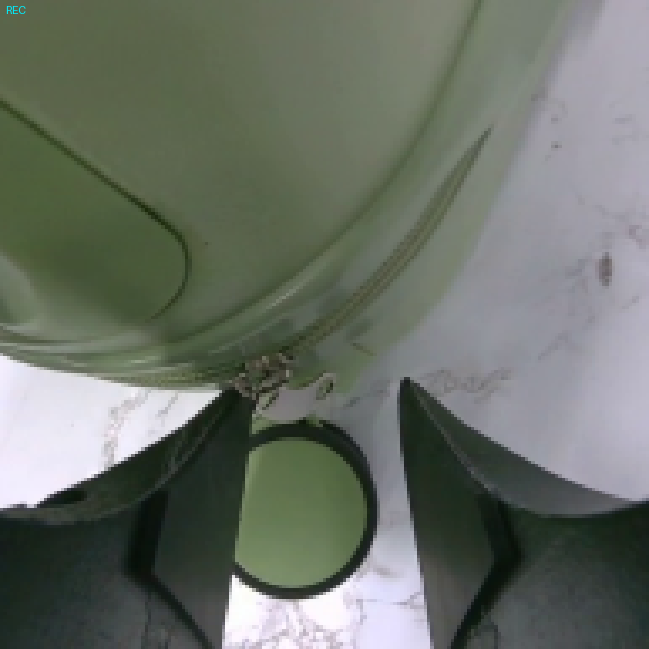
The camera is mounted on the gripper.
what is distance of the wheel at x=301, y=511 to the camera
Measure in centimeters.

About 16.6 cm from the camera.

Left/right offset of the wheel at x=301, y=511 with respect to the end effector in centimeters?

Looks like 0.7 cm to the left.

